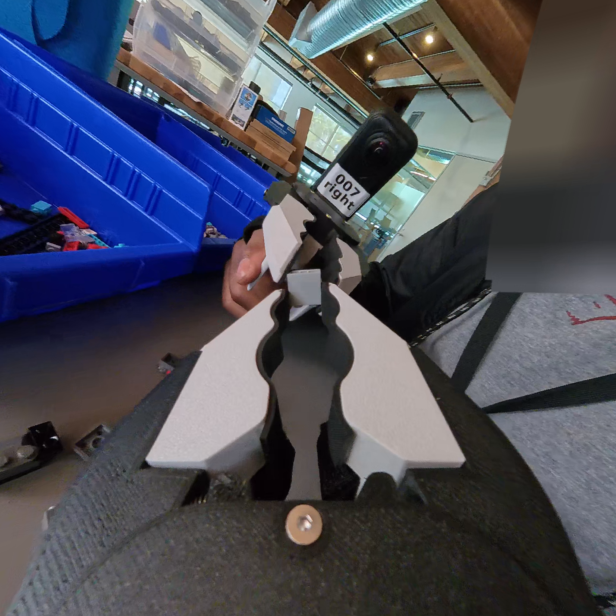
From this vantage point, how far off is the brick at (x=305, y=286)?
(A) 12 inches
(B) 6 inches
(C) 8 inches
B
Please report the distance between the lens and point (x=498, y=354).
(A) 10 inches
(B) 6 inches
A
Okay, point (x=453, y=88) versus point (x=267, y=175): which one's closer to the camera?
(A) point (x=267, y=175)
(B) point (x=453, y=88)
A
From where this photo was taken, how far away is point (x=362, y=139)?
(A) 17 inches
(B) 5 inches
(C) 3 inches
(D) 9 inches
D
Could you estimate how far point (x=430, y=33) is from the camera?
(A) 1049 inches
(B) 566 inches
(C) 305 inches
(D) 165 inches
D
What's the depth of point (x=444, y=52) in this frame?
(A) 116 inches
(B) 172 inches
B
